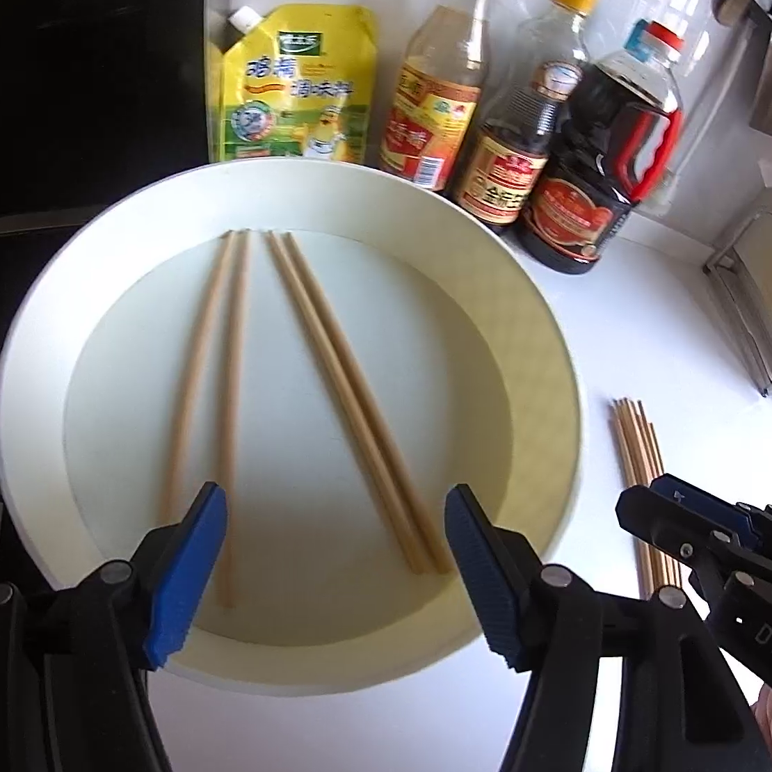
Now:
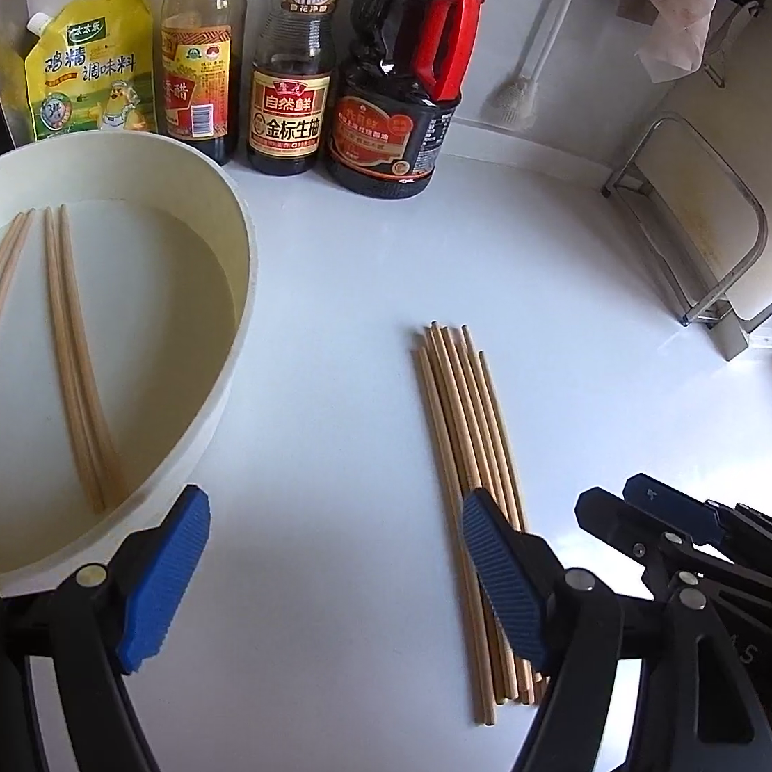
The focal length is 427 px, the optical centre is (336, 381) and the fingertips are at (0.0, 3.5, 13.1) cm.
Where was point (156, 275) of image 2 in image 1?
[421, 331]
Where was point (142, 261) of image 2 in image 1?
[403, 314]
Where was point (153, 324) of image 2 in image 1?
[433, 382]
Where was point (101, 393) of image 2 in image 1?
[399, 446]
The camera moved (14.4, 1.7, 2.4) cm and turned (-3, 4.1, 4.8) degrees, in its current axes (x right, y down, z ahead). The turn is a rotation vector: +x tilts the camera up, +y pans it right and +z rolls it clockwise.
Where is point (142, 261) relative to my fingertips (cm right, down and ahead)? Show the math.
In image 1: (403, 314)
Lens distortion: too large to triangulate
Estimated depth ~ 24.7 cm
Right of the camera ~ -12.5 cm
Down from the camera ~ -7.7 cm
From the fingertips = (right, down, depth) - fingertips = (-12.5, -7.7, 24.7) - (0.0, 3.5, 13.1) = (-12.5, -11.2, 11.6) cm
Would closing now pinch that exact spot? no
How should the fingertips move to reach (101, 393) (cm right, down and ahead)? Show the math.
In image 1: (399, 446)
Lens distortion: too large to triangulate
Estimated depth ~ 20.4 cm
Right of the camera ~ -12.6 cm
Down from the camera ~ 0.7 cm
From the fingertips = (right, down, depth) - fingertips = (-12.6, 0.7, 20.4) - (0.0, 3.5, 13.1) = (-12.6, -2.8, 7.3) cm
Would closing now pinch that exact spot? no
